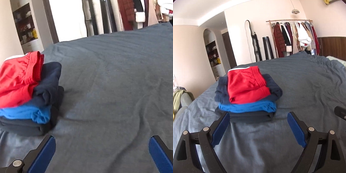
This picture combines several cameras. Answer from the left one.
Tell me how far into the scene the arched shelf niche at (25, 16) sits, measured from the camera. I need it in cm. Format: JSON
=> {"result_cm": 319.1}
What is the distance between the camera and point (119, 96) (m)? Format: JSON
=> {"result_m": 0.362}
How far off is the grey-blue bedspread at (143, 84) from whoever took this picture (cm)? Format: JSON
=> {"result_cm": 37.9}
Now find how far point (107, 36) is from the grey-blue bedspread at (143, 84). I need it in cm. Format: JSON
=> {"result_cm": 98.6}
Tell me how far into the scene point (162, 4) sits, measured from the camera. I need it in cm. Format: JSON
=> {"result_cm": 99.8}
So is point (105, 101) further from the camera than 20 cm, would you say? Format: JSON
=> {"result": true}
